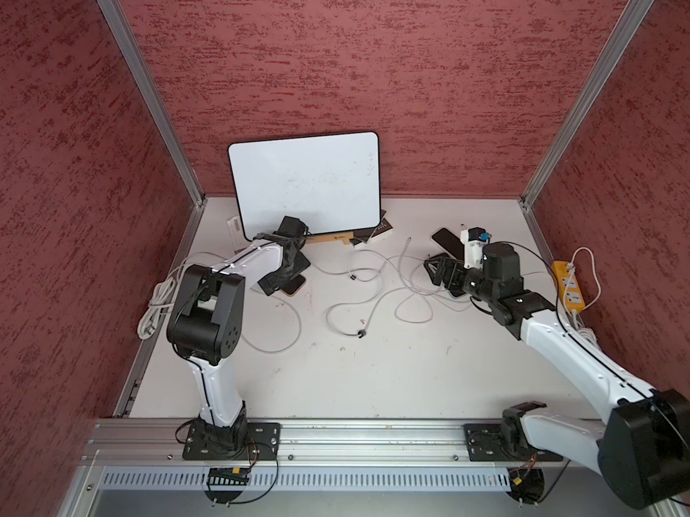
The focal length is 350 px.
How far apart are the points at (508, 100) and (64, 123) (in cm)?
107.2
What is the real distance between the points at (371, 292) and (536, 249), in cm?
56.1
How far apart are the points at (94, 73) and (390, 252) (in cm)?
87.4
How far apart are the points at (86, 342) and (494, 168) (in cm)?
122.5
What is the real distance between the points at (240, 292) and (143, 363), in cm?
58.1
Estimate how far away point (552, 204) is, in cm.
114.3
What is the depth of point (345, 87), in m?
0.949
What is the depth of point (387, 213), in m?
1.185
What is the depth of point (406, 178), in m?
1.211
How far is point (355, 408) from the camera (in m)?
0.799
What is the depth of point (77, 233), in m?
0.715
